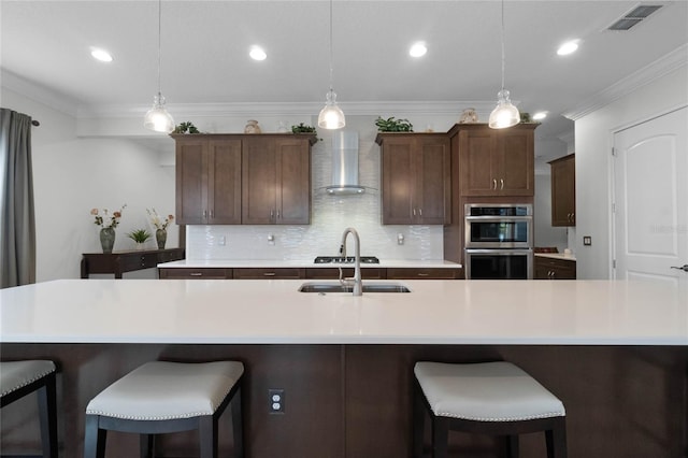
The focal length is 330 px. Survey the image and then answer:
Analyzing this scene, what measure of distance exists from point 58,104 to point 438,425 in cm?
512

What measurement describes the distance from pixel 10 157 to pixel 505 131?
16.7ft

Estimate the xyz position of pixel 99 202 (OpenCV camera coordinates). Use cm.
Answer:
(-354, -38, 472)

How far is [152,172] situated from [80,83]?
8.41 feet

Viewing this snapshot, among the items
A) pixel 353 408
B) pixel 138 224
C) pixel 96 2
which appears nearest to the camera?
pixel 353 408

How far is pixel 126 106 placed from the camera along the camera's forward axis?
4.04 metres

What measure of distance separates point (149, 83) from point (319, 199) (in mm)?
2194

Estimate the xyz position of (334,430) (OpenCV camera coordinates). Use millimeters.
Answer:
(-38, 837, 1354)

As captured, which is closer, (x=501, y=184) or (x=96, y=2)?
(x=96, y=2)

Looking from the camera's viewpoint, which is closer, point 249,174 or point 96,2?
point 96,2

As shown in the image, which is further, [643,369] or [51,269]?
[51,269]

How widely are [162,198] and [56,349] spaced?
5.23 meters

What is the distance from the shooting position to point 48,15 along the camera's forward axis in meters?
2.40

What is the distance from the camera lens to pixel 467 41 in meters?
2.72

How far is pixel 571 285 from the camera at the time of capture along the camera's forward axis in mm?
1933

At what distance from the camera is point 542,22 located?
97.7 inches

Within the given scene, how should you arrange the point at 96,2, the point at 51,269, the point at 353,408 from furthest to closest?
1. the point at 51,269
2. the point at 96,2
3. the point at 353,408

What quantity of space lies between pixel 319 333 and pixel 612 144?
4181 mm

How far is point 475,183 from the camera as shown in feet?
11.3

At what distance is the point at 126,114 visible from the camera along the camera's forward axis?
4.12 metres

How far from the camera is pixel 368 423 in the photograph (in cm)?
136

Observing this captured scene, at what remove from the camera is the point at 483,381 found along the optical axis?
114 cm

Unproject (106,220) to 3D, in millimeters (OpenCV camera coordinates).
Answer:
(-3503, -119, 4820)
